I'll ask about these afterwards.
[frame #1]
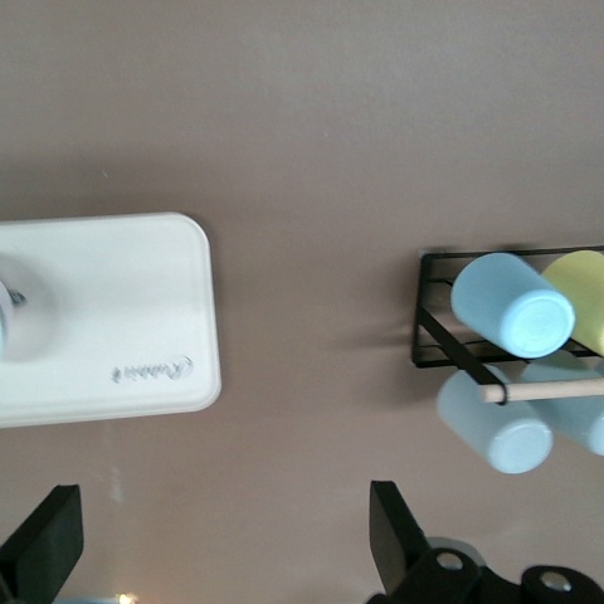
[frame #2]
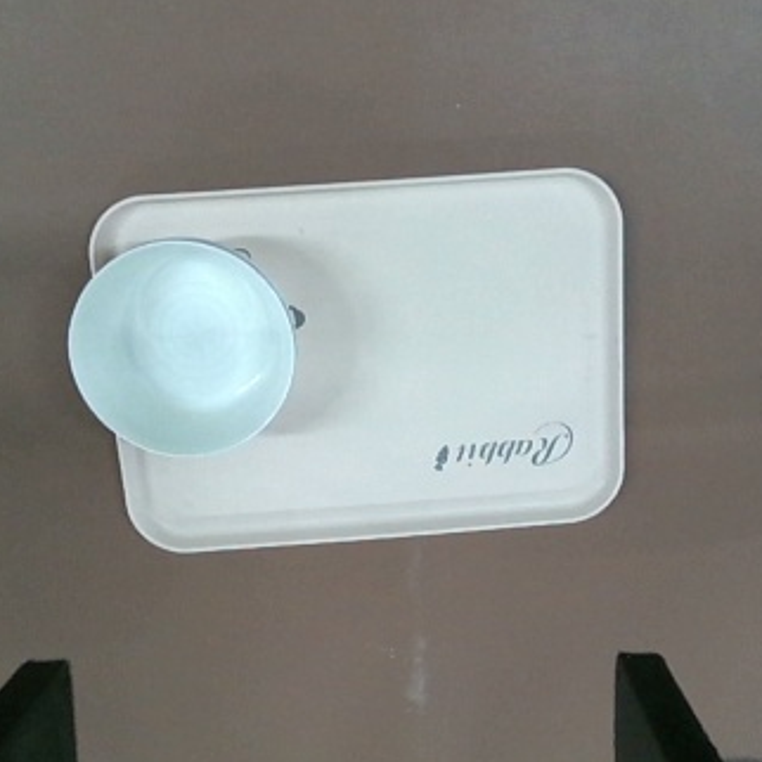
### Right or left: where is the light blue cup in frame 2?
left

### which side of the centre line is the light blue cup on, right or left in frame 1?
right

